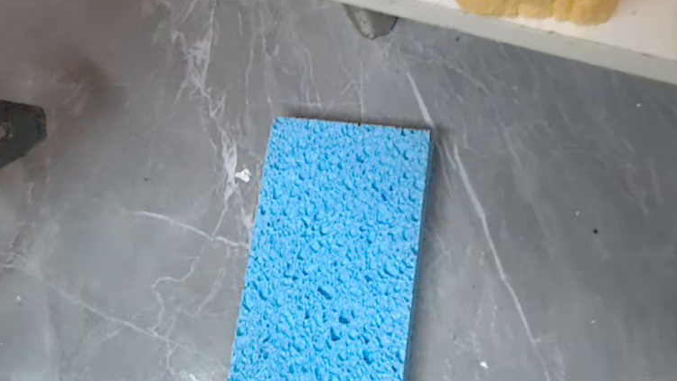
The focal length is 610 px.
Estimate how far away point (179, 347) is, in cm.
27.7
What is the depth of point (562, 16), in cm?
21.0
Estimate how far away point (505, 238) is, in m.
0.260
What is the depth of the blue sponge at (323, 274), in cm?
26.8
